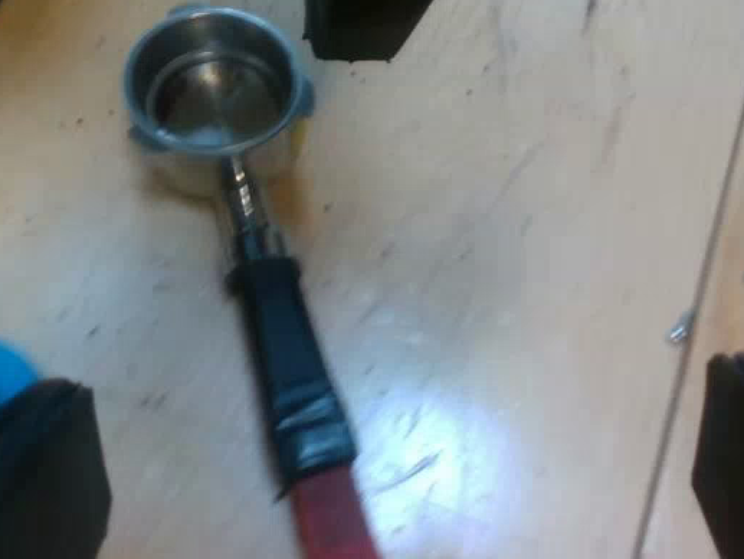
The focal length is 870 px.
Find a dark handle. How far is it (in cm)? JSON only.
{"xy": [310, 430], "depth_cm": 26.6}
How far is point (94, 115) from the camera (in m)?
0.32
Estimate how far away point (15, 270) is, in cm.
30.0
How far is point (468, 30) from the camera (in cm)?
34.9
